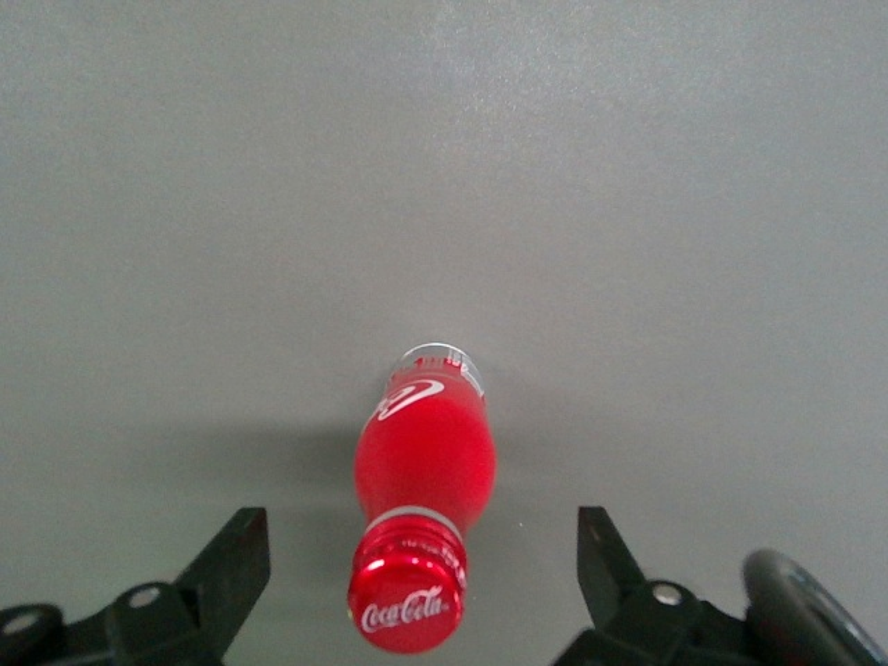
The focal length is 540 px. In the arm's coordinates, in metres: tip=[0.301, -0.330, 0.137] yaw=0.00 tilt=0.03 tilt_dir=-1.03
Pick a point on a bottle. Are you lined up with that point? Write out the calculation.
Bottle: at (423, 465)
Going straight down, the gripper lands at: (416, 517)
Gap right in the image ≈ 0.003 m
Gap up in the image ≈ 0.017 m
Image right, in the arm's axes = (cos(yaw), sin(yaw)) = (cos(0.00), sin(0.00)) = (1.000, 0.000)
Image up, in the arm's axes = (-sin(yaw), cos(yaw)) = (0.000, 1.000)
Move = gap right × image right + gap up × image up = 0.003 × (1.000, 0.000) + 0.017 × (0.000, 1.000) = (0.003, 0.017) m
Target = tip + move = (0.301, -0.330) + (0.003, 0.017) = (0.304, -0.313) m
Length of the move = √(0.003² + 0.017²) = 0.017 m
Lined up (within 0.02 m)? 0.017 < 0.02, so yes
